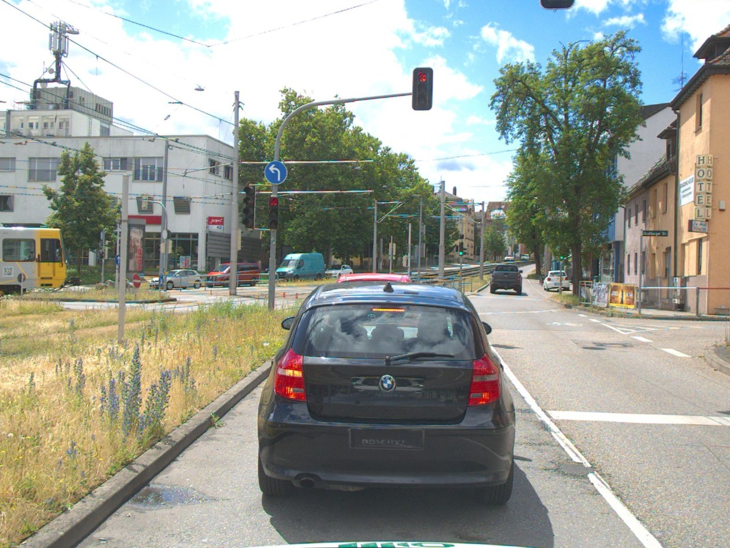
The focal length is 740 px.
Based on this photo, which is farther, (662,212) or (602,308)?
(662,212)

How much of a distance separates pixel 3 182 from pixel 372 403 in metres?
77.8

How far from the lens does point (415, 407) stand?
14.4ft

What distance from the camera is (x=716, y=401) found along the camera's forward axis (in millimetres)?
9200

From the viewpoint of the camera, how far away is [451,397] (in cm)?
438

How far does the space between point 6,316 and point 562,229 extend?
27.3 m

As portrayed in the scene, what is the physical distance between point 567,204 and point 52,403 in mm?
33360

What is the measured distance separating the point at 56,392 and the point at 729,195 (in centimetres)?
2527

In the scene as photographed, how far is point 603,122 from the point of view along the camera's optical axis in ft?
121

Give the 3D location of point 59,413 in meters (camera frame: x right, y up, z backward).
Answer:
(-2.81, -1.23, -6.76)

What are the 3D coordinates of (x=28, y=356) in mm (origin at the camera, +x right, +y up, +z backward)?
(-5015, -1169, -10927)

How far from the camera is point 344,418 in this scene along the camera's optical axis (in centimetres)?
444

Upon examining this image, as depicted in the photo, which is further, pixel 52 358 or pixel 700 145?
pixel 700 145

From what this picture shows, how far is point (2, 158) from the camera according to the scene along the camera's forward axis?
7270 cm

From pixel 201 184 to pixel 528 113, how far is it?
1473 inches

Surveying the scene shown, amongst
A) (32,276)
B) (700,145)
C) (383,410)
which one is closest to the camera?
(383,410)

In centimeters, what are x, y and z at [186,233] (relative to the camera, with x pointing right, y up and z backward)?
(-1664, 362, -6852)

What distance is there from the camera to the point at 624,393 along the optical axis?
963 centimetres

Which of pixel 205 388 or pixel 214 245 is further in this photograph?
pixel 214 245

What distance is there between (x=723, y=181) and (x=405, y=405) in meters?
26.0

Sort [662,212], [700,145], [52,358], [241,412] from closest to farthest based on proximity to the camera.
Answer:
1. [241,412]
2. [52,358]
3. [700,145]
4. [662,212]

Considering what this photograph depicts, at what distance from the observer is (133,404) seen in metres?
6.13

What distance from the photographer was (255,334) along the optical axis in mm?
12009
